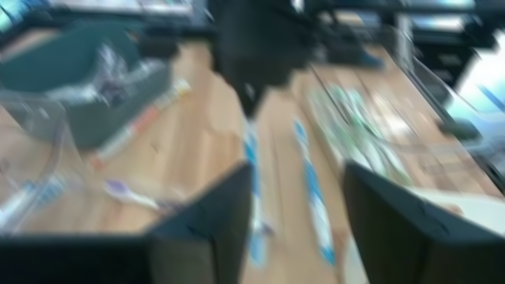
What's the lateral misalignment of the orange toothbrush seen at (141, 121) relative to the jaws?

18.9 cm to the left.

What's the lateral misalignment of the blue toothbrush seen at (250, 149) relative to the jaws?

4.3 cm to the left.

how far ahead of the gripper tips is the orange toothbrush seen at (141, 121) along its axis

Around 27.1 cm.

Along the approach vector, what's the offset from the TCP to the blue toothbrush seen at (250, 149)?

Around 24.7 cm.

